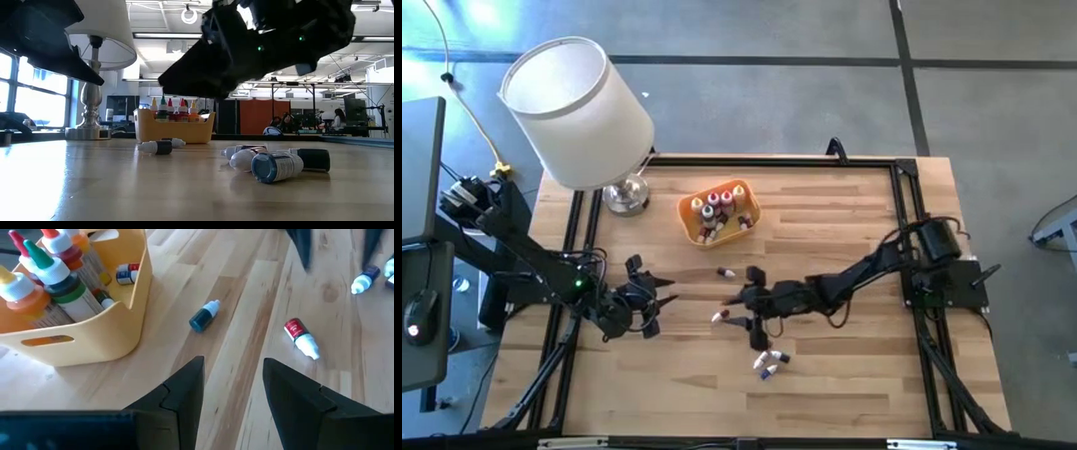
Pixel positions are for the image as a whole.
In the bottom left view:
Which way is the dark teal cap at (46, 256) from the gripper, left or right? left
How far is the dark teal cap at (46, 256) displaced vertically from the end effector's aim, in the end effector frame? up 5.2 centimeters
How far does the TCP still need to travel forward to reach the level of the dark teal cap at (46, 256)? 12.4 centimeters
